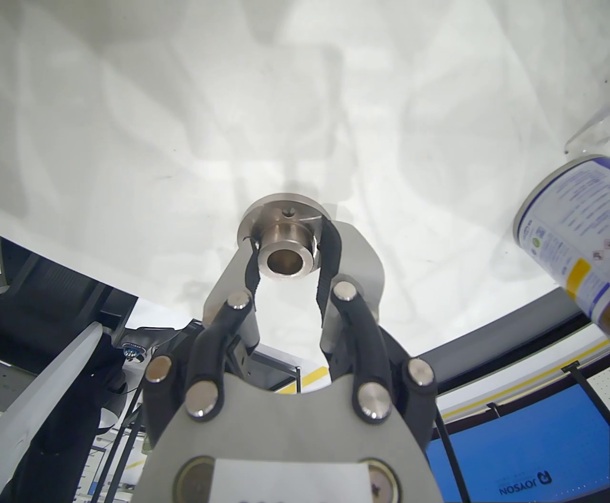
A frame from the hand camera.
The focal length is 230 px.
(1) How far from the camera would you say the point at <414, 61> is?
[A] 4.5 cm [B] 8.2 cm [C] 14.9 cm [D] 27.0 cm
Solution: B
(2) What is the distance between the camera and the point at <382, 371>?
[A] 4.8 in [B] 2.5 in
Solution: B
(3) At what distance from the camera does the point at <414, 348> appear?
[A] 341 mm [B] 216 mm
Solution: B
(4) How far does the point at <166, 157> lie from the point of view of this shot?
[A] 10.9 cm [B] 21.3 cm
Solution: A
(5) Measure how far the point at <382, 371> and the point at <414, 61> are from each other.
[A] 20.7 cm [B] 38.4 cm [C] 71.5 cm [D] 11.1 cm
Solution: D
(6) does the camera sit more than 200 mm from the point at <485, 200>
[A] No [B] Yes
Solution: A
